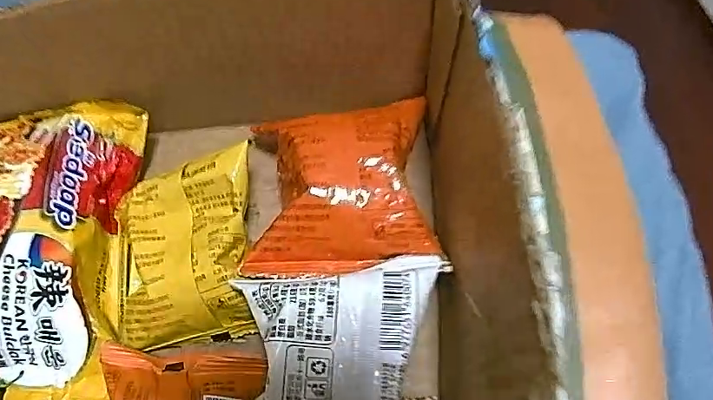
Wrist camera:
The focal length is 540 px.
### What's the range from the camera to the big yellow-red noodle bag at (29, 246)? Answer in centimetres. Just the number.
23.5

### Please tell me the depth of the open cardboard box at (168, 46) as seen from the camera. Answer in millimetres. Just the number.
225

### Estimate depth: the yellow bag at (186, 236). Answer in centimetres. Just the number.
23.1

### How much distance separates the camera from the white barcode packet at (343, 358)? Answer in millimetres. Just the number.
190

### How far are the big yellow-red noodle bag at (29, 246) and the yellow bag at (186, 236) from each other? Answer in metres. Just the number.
0.079

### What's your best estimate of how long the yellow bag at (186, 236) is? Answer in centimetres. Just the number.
7.9

